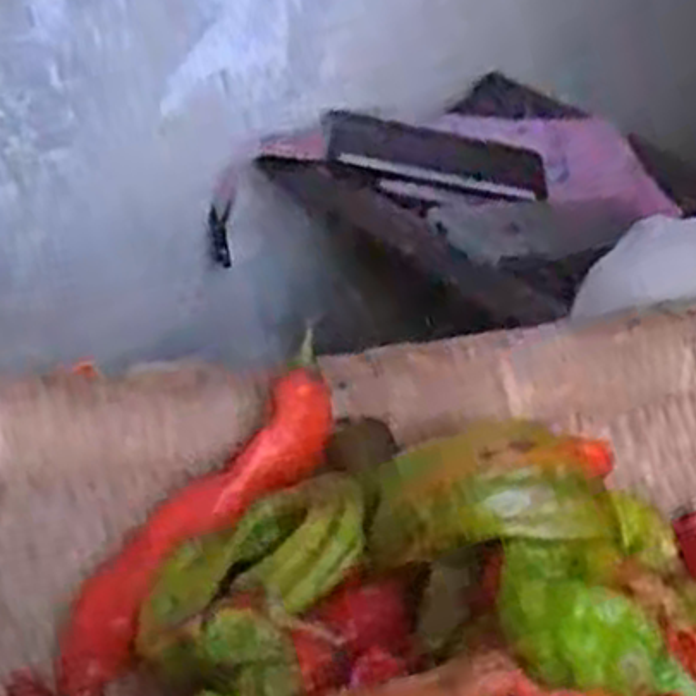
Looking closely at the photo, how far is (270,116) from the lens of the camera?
0.967 meters

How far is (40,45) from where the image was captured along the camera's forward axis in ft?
2.741

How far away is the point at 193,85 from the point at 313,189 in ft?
0.375

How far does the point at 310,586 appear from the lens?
0.396 metres

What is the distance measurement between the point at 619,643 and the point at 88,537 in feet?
0.671

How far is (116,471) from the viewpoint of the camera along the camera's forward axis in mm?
471

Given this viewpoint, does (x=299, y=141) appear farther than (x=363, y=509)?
Yes

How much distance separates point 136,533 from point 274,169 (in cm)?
52.6

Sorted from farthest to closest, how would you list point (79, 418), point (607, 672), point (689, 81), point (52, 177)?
point (689, 81) → point (52, 177) → point (79, 418) → point (607, 672)

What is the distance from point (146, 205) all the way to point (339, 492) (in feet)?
1.922

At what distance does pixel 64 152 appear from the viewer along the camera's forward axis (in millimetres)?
899

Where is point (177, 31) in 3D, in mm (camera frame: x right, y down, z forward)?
(-118, -218, 893)

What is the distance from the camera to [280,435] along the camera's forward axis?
466 mm

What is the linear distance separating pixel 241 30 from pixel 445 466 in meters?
0.608

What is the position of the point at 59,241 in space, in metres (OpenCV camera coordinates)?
(-0.210, -0.078, 0.924)

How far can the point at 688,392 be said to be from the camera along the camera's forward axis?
552 mm

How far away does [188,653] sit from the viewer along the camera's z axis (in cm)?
37.4

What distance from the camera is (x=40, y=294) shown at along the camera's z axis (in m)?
0.926

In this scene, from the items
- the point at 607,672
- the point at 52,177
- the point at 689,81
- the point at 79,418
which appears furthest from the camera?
the point at 689,81

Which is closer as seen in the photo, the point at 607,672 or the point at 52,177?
the point at 607,672

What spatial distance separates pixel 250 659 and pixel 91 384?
0.146 m

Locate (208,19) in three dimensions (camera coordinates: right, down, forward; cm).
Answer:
(-9.8, -22.9, 90.3)

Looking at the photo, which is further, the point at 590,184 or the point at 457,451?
the point at 590,184
